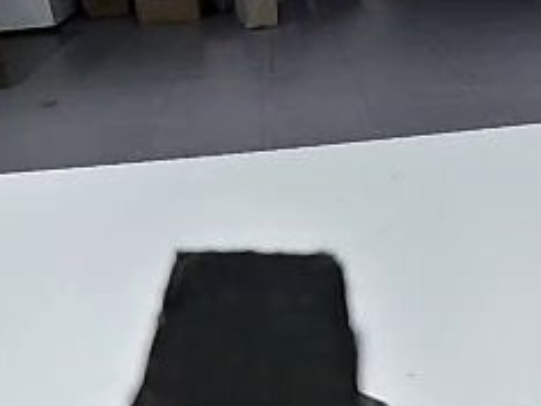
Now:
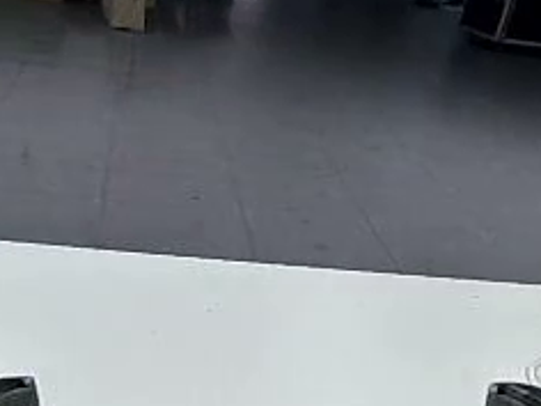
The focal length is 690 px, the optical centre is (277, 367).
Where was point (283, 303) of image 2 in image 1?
[470, 153]
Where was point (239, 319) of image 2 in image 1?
[427, 172]
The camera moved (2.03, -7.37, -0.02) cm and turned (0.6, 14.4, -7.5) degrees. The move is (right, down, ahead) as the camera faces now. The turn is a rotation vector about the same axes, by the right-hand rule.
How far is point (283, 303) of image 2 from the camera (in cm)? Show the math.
In image 1: (470, 153)
Lens distortion: small
With the camera's turn undone = (470, 153) rotated by (-0.6, -14.4, 7.5) degrees = (316, 184)
Shift in y = 184 − 303 = -119 px
Pixels from centre = 184 − 367 = -183 px
Depth = (focal length × move down − pixels from centre × move ahead) / shift = (690 × (-7.37) − (-183) × (-0.02)) / (-119) = (-5085.3 − 3.66) / (-119) = -5088.96 / (-119) = 42.8 cm
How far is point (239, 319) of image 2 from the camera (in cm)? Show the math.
In image 1: (427, 172)
Lens distortion: small
With the camera's turn undone = (427, 172) rotated by (-0.6, -14.4, 7.5) degrees = (274, 194)
Shift in y = 194 − 319 = -125 px
Pixels from centre = 194 − 367 = -173 px
Depth = (focal length × move down − pixels from centre × move ahead) / shift = (690 × (-7.37) − (-173) × (-0.02)) / (-125) = (-5085.3 − 3.46) / (-125) = -5088.76 / (-125) = 40.7 cm
